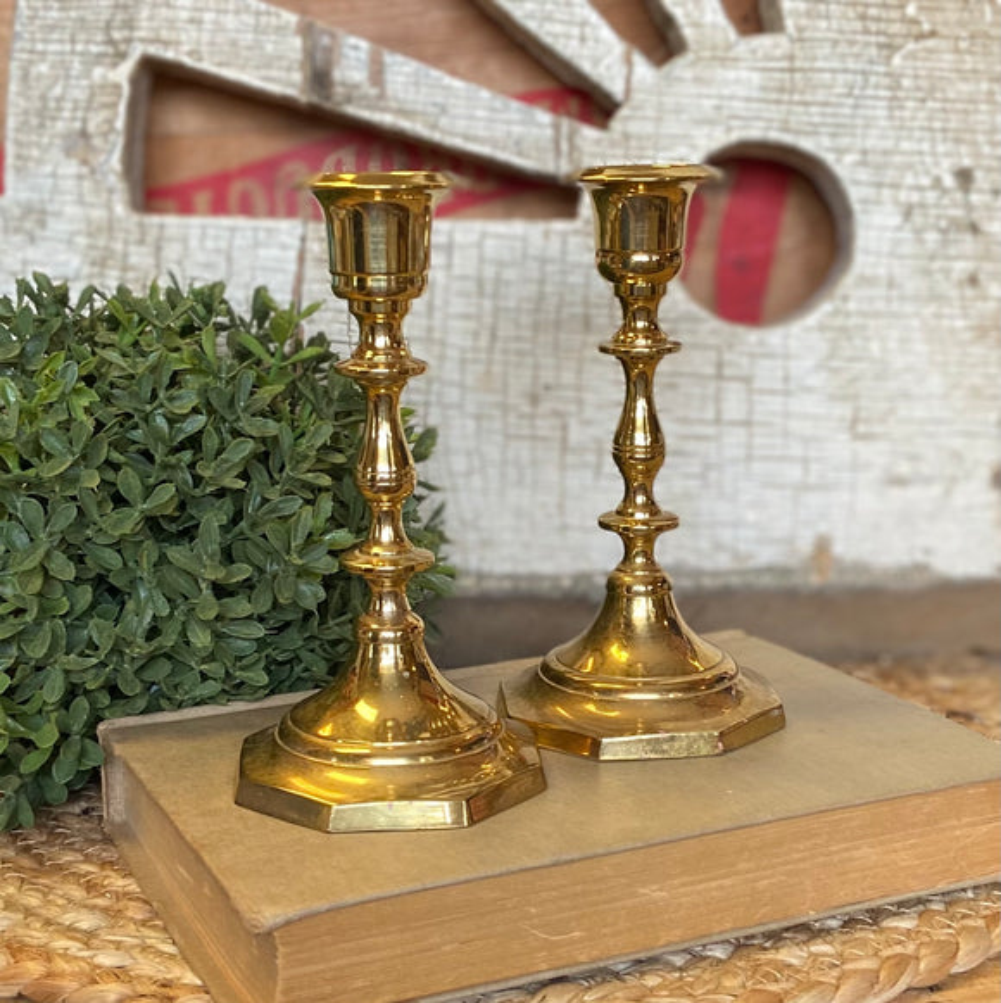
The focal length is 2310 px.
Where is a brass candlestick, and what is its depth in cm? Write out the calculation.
Location: (392, 674)
Endpoints: (377, 176), (392, 824)
Apparent size = √((392 − 377)² + (824 − 176)²) = 648 px
Actual size ≈ 17.3 cm
Distance from the camera = focal length × actual size ÷ apparent size = 2310 × 17.3 ÷ 648 = 61.7 cm
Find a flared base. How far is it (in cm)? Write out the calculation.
Location: (389, 782)
Endpoints: (237, 789), (544, 779)
Apparent size = √((544 − 237)² + (789 − 779)²) = 307 px
Actual size ≈ 8.2 cm
Distance from the camera = focal length × actual size ÷ apparent size = 2310 × 8.2 ÷ 307 = 61.7 cm
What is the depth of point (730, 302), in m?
0.857
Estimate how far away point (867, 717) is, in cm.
68.6
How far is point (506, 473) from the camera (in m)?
0.832
